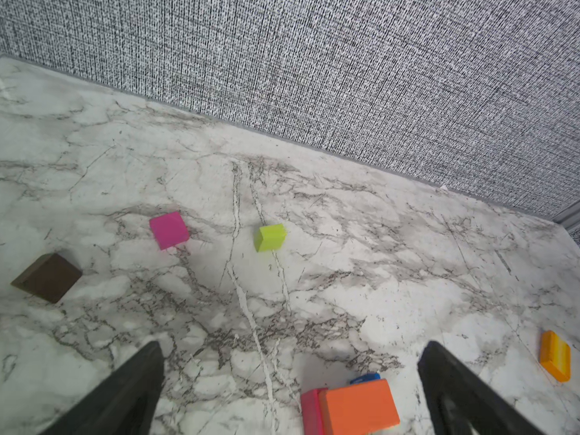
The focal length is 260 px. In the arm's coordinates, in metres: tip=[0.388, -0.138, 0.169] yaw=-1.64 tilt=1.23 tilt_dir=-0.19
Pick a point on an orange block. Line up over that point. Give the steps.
Orange block: at (356, 406)
Spot straight below the gripper: (220, 418)
Error right in the image ≈ 0.096 m
Error up in the image ≈ 0.005 m
Image right, in the arm's axes = (cos(yaw), sin(yaw)) = (cos(-1.64), sin(-1.64)) = (-0.069, -0.998)
Image up, in the arm's axes = (-sin(yaw), cos(yaw)) = (0.998, -0.069)
Move = error right * image right + error up * image up = 0.096 * (-0.069, -0.998) + 0.005 * (0.998, -0.069) = (-0.002, -0.096) m
New position = tip + move = (0.388, -0.138) + (-0.002, -0.096) = (0.386, -0.234) m
Distance to move = sqrt((-0.002)^2 + (-0.096)^2) = 0.096 m
Lined up already (within 0.02 m)? 0.096 >= 0.02, so no
